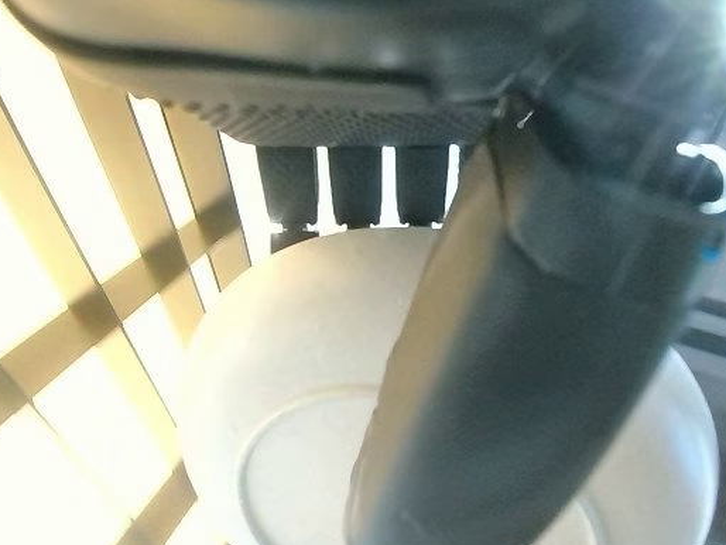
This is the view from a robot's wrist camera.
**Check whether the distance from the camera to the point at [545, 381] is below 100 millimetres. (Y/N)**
Y

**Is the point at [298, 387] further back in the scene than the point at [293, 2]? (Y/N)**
Y

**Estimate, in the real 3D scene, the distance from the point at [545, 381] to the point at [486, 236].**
That's roughly 24 millimetres.

